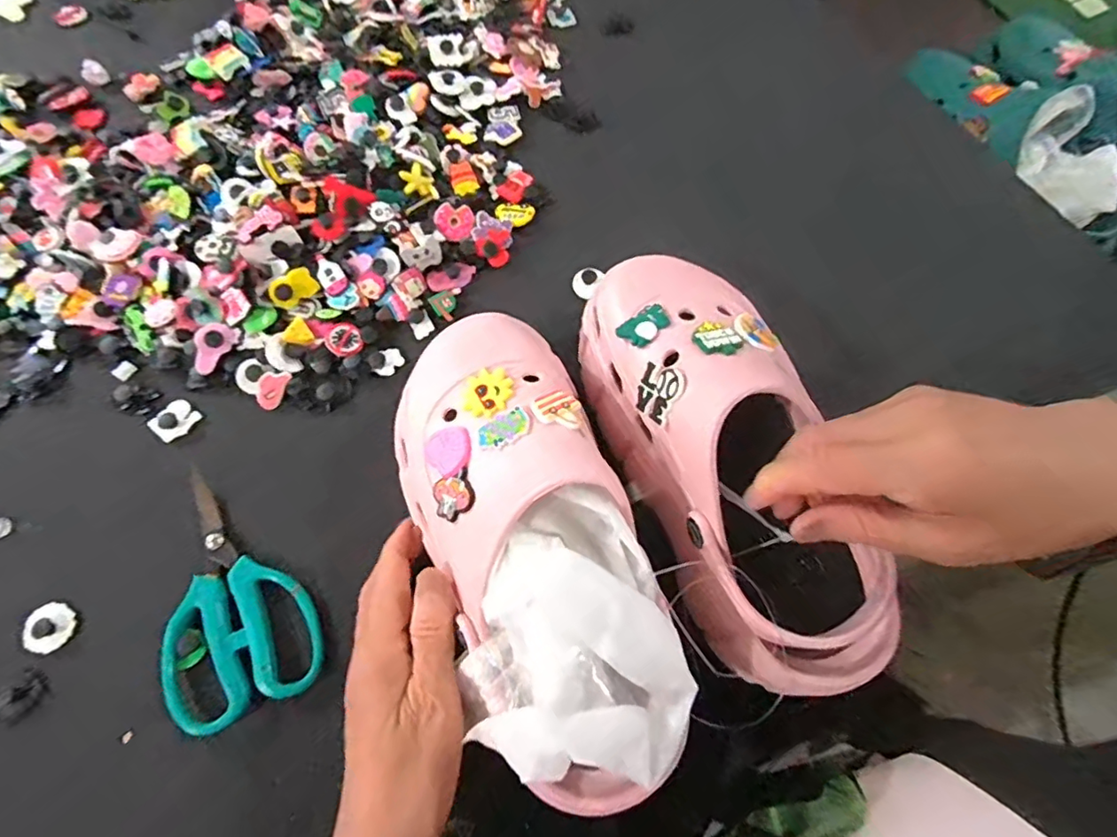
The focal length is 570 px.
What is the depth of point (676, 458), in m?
0.26
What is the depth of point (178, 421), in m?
0.37
